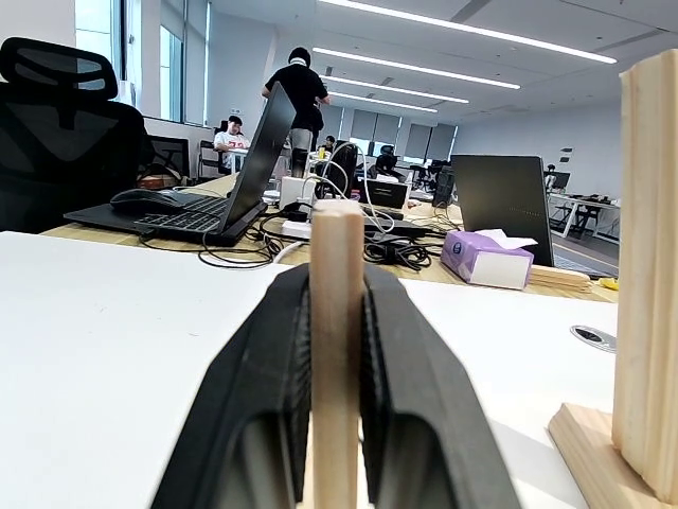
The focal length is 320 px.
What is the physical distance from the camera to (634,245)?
0.517 feet

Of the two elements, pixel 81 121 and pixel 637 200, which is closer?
pixel 637 200

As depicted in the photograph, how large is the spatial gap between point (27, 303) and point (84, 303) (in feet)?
0.147

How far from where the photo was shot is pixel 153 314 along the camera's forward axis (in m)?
0.308

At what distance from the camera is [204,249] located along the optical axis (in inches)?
19.59

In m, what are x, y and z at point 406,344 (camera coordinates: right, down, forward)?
(0.013, 0.016, 0.063)

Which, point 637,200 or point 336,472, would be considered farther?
point 637,200

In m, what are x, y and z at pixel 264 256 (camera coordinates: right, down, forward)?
(-0.119, -0.013, 0.517)

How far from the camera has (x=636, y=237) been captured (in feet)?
0.515

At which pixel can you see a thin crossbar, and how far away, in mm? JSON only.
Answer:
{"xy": [337, 265], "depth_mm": 74}

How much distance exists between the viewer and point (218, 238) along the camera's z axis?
20.45 inches

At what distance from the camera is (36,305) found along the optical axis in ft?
0.949

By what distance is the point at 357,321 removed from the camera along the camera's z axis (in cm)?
7.7

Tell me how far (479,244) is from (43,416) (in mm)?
566

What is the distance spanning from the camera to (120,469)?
0.541ft

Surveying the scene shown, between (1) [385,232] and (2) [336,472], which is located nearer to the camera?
(2) [336,472]

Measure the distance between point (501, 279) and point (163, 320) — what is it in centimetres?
49.3

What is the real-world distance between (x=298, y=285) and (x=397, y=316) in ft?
0.083
